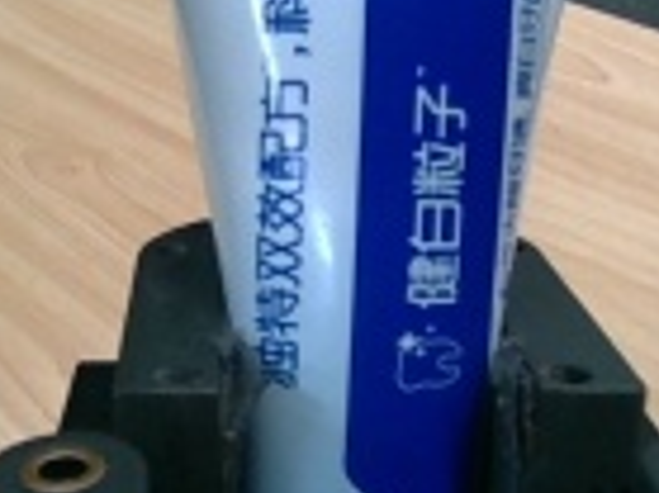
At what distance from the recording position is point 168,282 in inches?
3.58

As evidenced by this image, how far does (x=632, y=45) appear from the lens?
0.414 meters

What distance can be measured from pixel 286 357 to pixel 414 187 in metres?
0.016

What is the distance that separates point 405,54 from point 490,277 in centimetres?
1.8

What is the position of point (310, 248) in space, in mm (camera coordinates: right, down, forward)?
(-2, 0, 77)

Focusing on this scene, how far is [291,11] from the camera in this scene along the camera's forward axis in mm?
74

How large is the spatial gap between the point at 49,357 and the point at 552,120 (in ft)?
0.649

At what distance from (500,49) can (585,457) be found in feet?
0.100

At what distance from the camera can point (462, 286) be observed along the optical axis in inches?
3.07

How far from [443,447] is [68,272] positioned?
0.274m

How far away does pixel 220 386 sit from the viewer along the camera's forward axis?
76 millimetres

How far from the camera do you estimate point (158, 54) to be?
428 millimetres

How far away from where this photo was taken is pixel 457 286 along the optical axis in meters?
0.078

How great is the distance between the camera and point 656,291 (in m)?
0.320

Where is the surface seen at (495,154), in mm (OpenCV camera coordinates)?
(12, -7, 76)

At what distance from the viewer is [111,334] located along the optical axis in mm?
317

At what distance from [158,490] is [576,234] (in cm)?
27.9

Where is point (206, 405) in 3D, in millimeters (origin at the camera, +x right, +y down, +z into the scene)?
(-9, 12, 75)
